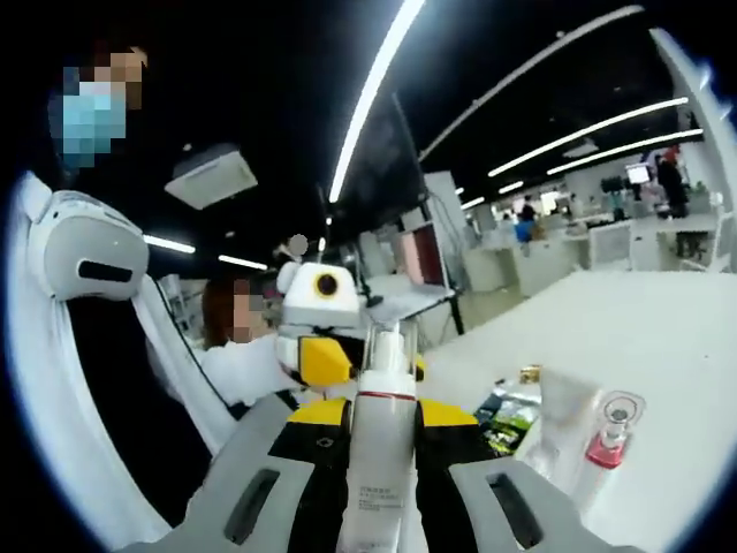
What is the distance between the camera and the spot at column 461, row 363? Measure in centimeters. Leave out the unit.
57.9

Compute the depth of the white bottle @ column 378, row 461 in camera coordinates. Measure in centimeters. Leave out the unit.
7.9

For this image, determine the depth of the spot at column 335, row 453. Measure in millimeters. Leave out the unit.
64

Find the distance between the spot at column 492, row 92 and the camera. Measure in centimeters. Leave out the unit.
206.6

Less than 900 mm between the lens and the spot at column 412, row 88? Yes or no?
No

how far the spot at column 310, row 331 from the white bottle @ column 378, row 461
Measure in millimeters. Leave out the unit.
153

